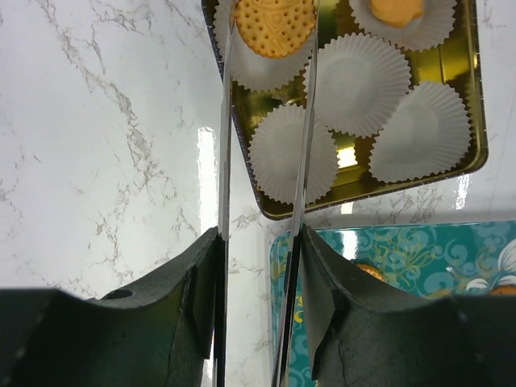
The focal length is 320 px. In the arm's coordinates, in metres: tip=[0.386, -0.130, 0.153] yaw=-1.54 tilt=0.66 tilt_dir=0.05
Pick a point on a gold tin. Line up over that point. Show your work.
Gold tin: pixel (452, 64)
Spot straight below the gripper: (262, 190)
Error right in the image ≈ 0.138 m
Error up in the image ≈ 0.093 m
Image right, in the arm's axes = (cos(yaw), sin(yaw)) = (cos(-1.54), sin(-1.54)) = (0.031, -1.000)
Image up, in the arm's axes = (-sin(yaw), cos(yaw)) = (1.000, 0.031)
Move = error right × image right + error up × image up = 0.138 × (0.031, -1.000) + 0.093 × (1.000, 0.031) = (0.097, -0.135) m
Goal = tip + move = (0.386, -0.130) + (0.097, -0.135) = (0.483, -0.265) m
Distance to move = √(0.097² + (-0.135)²) = 0.166 m
Already lined up (within 0.02 m)? 0.166 ≥ 0.02, so no
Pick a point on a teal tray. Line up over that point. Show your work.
Teal tray: pixel (430, 261)
Spot straight below the gripper: (262, 190)
Error right in the image ≈ 0.161 m
Error up in the image ≈ -0.079 m
Image right, in the arm's axes = (cos(yaw), sin(yaw)) = (cos(-1.54), sin(-1.54)) = (0.031, -1.000)
Image up, in the arm's axes = (-sin(yaw), cos(yaw)) = (1.000, 0.031)
Move = error right × image right + error up × image up = 0.161 × (0.031, -1.000) + (-0.079) × (1.000, 0.031) = (-0.074, -0.163) m
Goal = tip + move = (0.386, -0.130) + (-0.074, -0.163) = (0.312, -0.293) m
Distance to move = √((-0.074)² + (-0.163)²) = 0.179 m
Already lined up (within 0.02 m)? 0.179 ≥ 0.02, so no
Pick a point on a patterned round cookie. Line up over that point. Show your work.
Patterned round cookie: pixel (275, 27)
Spot straight below the gripper: (262, 190)
Error right in the image ≈ 0.009 m
Error up in the image ≈ 0.106 m
Image right, in the arm's axes = (cos(yaw), sin(yaw)) = (cos(-1.54), sin(-1.54)) = (0.031, -1.000)
Image up, in the arm's axes = (-sin(yaw), cos(yaw)) = (1.000, 0.031)
Move = error right × image right + error up × image up = 0.009 × (0.031, -1.000) + 0.106 × (1.000, 0.031) = (0.106, -0.006) m
Goal = tip + move = (0.386, -0.130) + (0.106, -0.006) = (0.492, -0.136) m
Distance to move = √(0.106² + (-0.006)²) = 0.106 m
Already lined up (within 0.02 m)? 0.106 ≥ 0.02, so no
